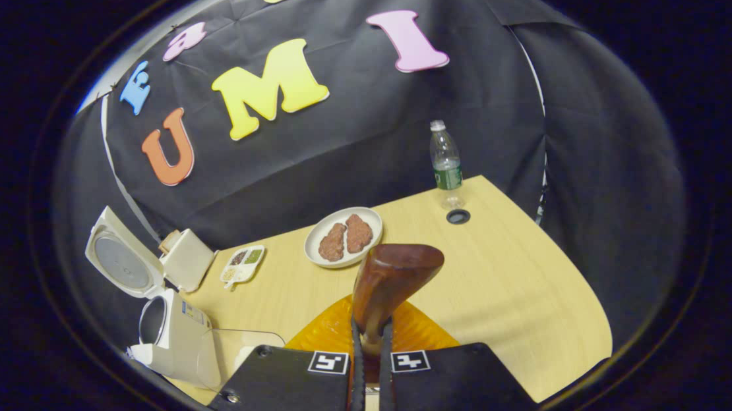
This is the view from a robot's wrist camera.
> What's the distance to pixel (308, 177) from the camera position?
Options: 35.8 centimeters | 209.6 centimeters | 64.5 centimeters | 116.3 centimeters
64.5 centimeters
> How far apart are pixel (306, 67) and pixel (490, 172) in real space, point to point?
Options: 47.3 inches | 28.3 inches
28.3 inches
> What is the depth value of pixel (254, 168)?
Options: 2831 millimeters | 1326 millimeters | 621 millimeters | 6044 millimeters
621 millimeters
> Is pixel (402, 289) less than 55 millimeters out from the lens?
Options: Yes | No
No
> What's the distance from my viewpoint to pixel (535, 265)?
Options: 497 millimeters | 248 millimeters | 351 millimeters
248 millimeters
